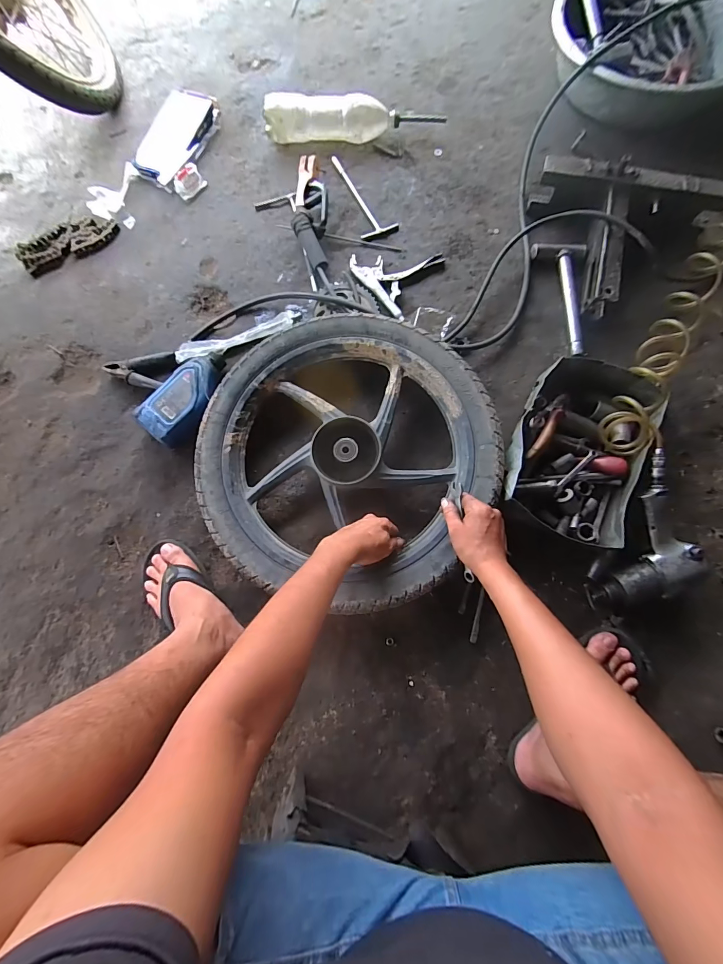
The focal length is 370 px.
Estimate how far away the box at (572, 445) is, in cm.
69.0
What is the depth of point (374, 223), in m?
0.89
